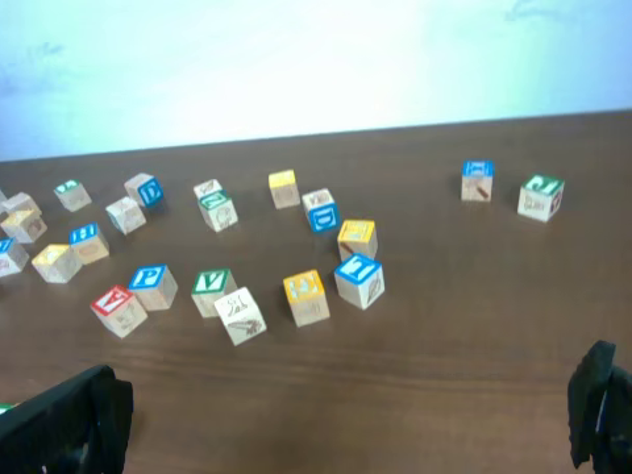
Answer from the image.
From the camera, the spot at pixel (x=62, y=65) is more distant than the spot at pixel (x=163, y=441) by 0.359 metres.
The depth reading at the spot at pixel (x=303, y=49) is 0.584 metres.
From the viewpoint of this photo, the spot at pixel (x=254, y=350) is 0.356 metres away.
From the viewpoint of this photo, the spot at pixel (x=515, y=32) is 0.524 metres away.
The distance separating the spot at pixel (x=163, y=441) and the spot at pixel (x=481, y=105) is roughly 0.554 metres.
